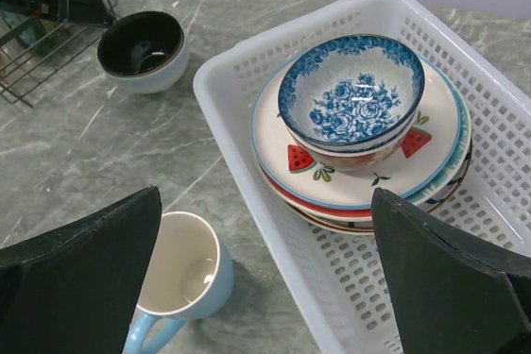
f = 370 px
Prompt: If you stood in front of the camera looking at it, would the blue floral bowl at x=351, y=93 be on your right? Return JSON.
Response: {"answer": "no"}

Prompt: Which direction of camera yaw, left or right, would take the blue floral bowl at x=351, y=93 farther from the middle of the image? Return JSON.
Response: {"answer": "left"}

